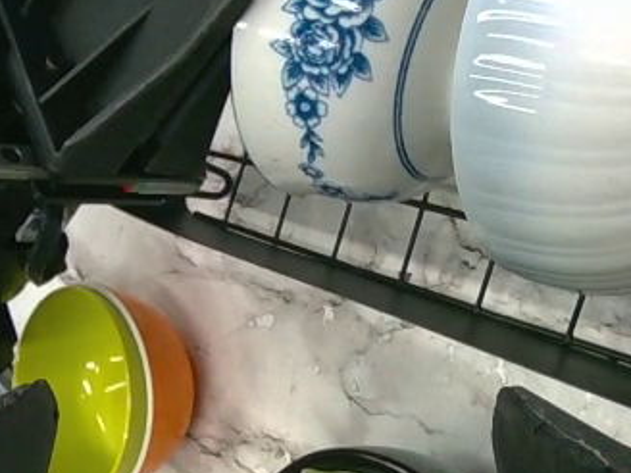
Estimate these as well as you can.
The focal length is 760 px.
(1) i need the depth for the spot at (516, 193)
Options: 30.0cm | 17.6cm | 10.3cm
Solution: 17.6cm
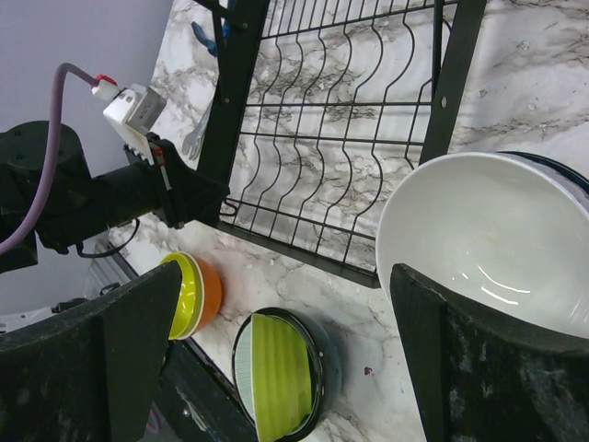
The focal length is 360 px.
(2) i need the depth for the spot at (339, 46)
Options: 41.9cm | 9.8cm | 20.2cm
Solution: 41.9cm
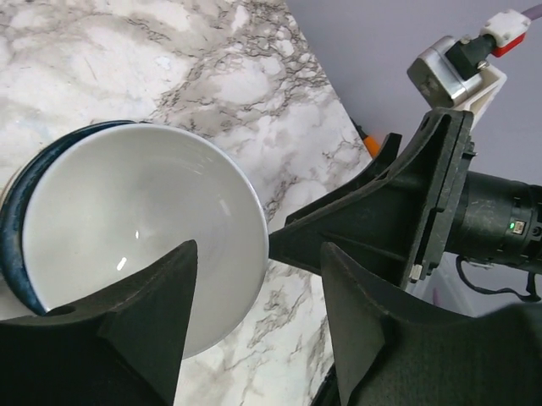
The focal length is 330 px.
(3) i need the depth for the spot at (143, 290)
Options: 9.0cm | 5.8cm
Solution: 9.0cm
